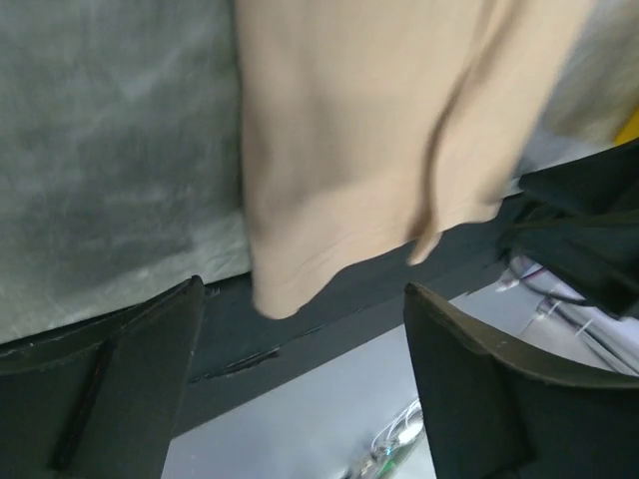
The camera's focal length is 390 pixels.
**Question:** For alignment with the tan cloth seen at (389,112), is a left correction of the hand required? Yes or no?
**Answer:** no

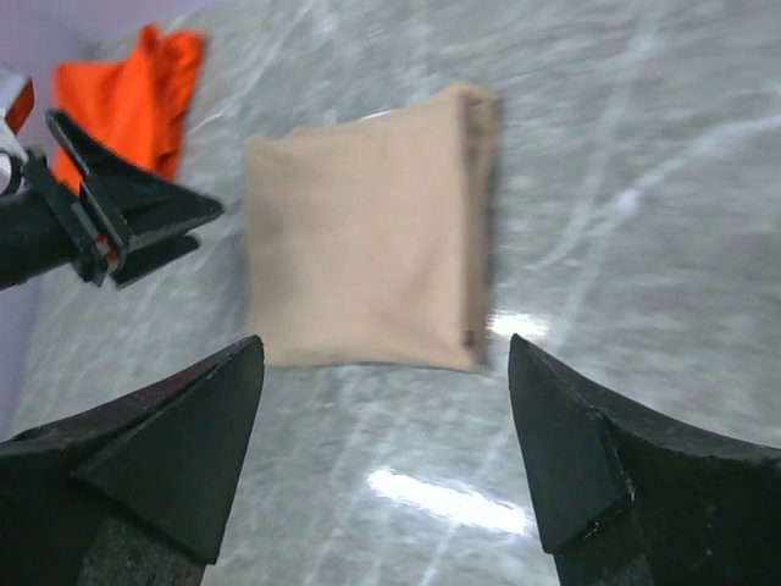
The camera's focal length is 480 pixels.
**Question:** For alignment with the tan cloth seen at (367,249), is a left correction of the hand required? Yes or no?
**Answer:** yes

